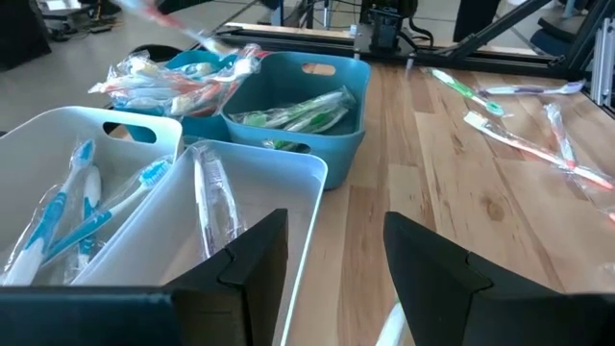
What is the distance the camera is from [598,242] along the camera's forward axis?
0.29m

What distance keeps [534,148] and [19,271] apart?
53.8cm

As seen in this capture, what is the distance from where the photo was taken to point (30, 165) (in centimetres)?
26.9

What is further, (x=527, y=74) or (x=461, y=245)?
(x=527, y=74)

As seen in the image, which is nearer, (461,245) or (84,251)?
(84,251)

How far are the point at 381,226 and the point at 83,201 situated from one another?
27.1cm

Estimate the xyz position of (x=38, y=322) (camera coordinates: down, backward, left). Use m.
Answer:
(0.017, -0.035, 0.031)

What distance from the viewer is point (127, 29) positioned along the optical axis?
3.44 metres

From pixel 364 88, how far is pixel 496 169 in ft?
0.62

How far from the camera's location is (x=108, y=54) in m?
2.86

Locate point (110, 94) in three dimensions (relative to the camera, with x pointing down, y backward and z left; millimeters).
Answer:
(-85, -322, 207)

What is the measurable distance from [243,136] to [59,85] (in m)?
2.86

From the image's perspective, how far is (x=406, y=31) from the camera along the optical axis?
2.168 feet

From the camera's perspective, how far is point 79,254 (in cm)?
23.9

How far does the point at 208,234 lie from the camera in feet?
0.75

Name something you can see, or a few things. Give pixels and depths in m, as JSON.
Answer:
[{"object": "teal bin", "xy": [298, 115], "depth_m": 0.361}]

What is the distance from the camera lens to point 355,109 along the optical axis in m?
0.43

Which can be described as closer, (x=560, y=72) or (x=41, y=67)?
(x=560, y=72)
